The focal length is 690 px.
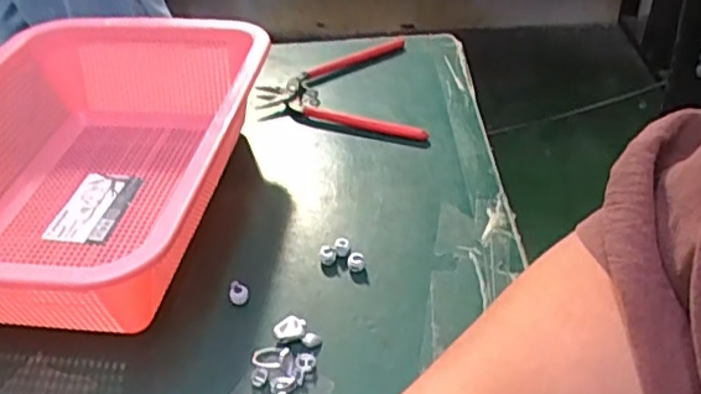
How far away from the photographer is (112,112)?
535 millimetres

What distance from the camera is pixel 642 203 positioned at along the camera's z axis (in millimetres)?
294

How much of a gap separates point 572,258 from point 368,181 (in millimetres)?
183

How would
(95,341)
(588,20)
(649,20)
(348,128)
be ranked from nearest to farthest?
(95,341) < (348,128) < (649,20) < (588,20)

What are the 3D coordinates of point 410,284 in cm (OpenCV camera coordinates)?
(3.5, 5.0, 39.9)

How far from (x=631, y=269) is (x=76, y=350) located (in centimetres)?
27.9

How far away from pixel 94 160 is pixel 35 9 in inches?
27.01

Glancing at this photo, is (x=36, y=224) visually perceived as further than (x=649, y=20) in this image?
No

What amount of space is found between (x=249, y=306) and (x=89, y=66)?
0.835 feet

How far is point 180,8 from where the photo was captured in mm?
2082

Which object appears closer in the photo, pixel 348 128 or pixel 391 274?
pixel 391 274

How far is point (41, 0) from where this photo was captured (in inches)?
41.47

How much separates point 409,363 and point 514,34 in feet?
6.30

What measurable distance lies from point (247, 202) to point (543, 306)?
0.761ft

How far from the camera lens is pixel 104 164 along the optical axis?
502 millimetres

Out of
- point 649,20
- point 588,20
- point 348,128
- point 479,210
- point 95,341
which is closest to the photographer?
point 95,341

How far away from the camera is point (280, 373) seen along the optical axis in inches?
13.69

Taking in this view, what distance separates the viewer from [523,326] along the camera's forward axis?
0.28 meters

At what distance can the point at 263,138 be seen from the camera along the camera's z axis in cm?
53.6

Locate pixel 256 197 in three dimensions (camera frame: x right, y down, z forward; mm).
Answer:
(-63, 0, 469)

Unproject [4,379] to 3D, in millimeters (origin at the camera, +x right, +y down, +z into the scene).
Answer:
(-179, 95, 359)

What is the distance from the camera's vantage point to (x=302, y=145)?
53.1 centimetres

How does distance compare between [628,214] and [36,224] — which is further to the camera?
[36,224]
